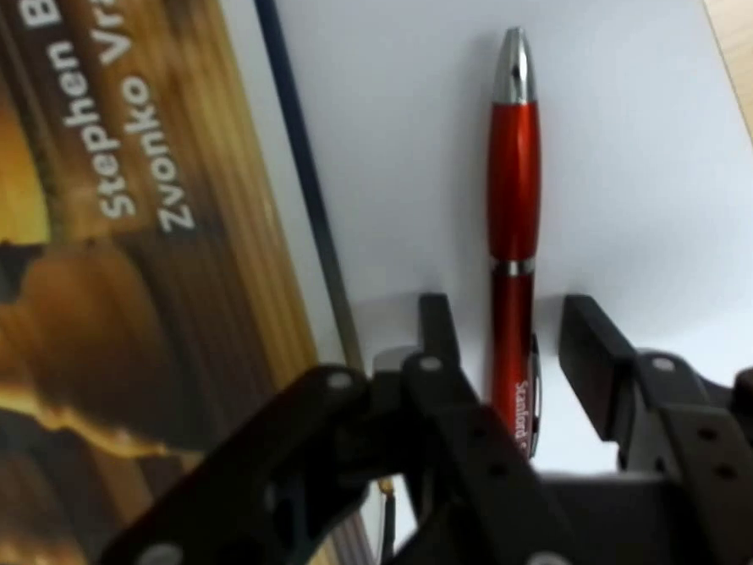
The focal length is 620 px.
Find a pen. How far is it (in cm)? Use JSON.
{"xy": [515, 118], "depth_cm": 14.1}
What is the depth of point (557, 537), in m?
0.075
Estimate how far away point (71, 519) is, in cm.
16.6
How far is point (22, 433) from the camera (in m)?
0.154
